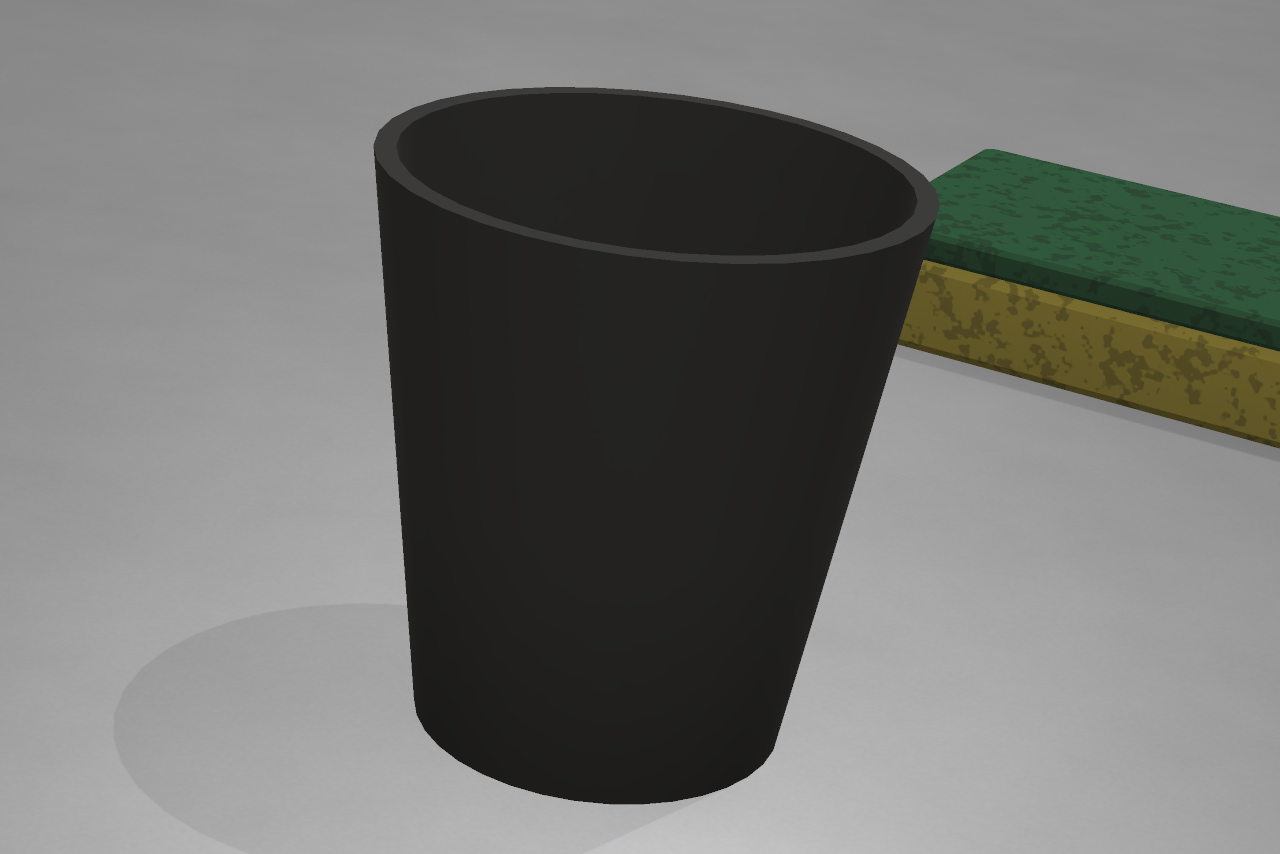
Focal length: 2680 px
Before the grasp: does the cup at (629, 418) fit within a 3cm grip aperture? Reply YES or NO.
NO
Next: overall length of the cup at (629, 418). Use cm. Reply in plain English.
Approximately 10.2cm.
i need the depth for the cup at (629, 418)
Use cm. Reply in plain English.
Depth: 33.5cm.
